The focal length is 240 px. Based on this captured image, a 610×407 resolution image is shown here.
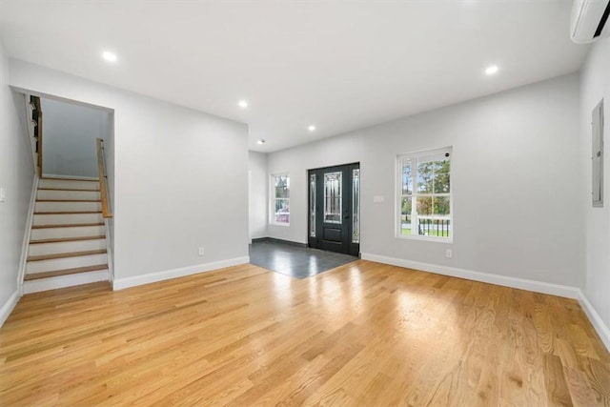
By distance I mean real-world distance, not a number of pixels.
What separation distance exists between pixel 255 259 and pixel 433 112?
165 inches

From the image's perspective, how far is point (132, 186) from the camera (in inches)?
133

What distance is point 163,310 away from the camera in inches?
105

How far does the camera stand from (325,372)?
65.7 inches

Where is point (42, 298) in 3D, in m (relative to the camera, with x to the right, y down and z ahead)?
(-3.11, 1.13, 2.90)

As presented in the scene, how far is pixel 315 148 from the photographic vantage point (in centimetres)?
601

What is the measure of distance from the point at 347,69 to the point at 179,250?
138 inches

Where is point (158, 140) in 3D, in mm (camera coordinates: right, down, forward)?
(-2178, -936, 3643)

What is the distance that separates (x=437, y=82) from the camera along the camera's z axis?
3.13m

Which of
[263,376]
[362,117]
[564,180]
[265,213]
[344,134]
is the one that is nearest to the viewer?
[263,376]

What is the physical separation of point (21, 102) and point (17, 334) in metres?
2.84

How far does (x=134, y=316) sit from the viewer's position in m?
2.51

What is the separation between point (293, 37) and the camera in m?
2.29

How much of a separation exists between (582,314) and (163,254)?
5129mm

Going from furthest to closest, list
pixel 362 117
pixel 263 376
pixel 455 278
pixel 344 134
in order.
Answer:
pixel 344 134 → pixel 362 117 → pixel 455 278 → pixel 263 376

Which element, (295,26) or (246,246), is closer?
(295,26)

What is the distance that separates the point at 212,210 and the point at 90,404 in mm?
3036

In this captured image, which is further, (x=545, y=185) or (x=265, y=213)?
(x=265, y=213)

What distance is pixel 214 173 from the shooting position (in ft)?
14.0

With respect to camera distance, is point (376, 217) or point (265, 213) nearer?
point (376, 217)

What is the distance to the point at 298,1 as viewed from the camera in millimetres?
1886

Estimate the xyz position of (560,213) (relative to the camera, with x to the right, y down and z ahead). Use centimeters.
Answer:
(313, 12, 299)

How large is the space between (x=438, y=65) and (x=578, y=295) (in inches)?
123
